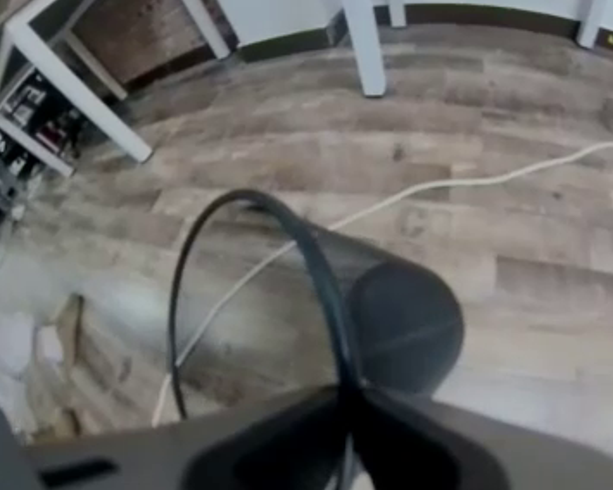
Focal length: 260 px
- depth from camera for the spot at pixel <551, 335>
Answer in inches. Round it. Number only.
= 11
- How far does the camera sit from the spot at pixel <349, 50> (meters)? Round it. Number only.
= 0.85
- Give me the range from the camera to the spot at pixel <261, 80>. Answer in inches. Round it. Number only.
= 38
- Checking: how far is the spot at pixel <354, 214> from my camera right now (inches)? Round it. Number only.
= 21
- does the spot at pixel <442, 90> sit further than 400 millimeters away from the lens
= yes
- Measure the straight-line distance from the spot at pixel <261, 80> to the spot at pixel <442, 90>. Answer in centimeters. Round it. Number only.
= 70
